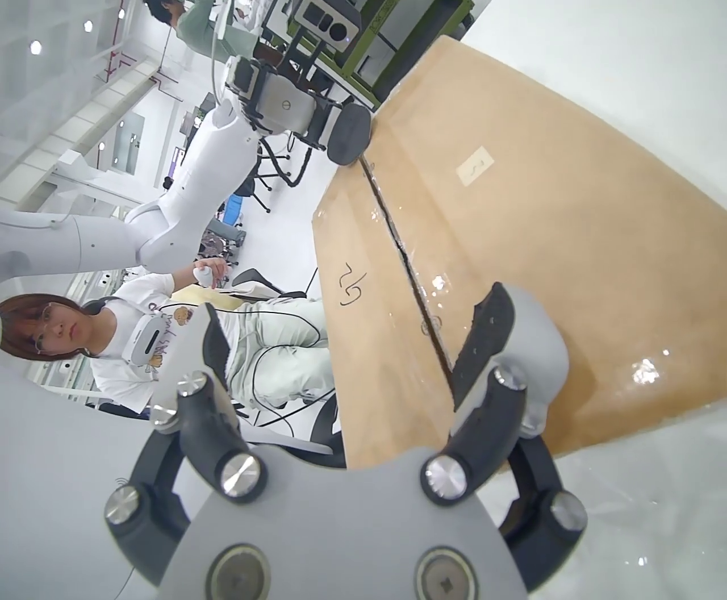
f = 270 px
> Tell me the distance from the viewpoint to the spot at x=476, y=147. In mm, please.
Roughly 167mm.
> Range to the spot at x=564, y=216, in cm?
Looks like 11.6cm.
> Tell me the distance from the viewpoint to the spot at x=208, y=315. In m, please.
Maybe 0.103m.
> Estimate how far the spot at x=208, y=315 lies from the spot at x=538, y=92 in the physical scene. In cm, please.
Estimated: 20.4cm.
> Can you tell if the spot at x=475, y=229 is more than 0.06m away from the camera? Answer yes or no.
yes
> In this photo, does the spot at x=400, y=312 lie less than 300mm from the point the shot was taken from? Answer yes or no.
yes
